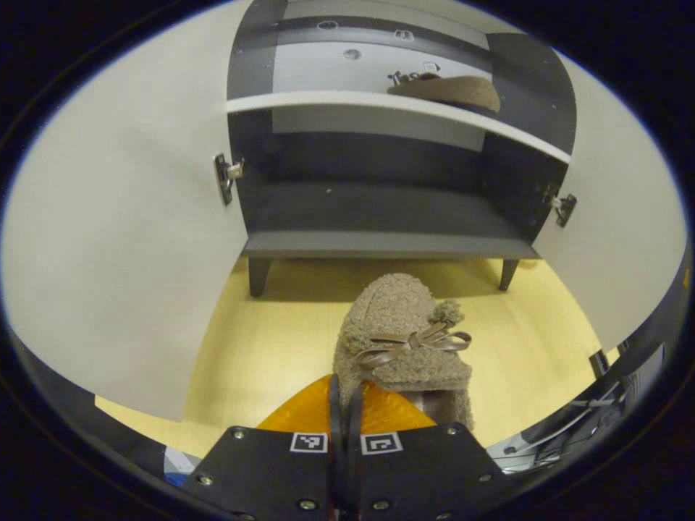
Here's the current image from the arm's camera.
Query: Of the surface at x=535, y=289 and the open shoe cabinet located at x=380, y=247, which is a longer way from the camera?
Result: the surface at x=535, y=289
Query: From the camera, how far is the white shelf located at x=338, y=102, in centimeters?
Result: roughly 16.9cm
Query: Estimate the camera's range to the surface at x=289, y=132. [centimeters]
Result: roughly 34.3cm
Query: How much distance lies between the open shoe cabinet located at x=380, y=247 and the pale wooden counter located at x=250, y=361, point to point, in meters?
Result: roughly 0.233m
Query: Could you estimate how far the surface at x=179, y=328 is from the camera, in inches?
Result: roughly 5.0in
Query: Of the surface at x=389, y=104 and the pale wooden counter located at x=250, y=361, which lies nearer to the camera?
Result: the surface at x=389, y=104
